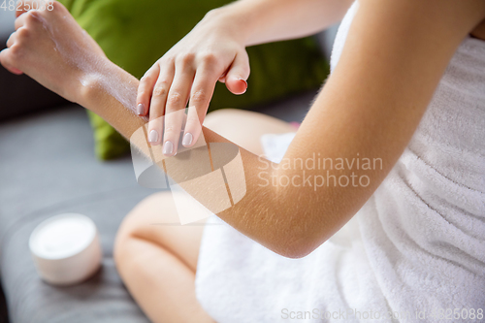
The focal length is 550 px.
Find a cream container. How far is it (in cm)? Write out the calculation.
Pixel: (66, 249)
Edges: (48, 282), (84, 215)
Size in the image = sqrt((84 - 48)^2 + (282 - 215)^2) = 76 px
True size ≈ 7.6 cm
Depth = focal length * true size / size in the image = 550 * 7.6 / 76 = 55.0 cm
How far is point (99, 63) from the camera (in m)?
0.39
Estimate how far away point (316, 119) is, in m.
0.34
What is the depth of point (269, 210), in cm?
35.1
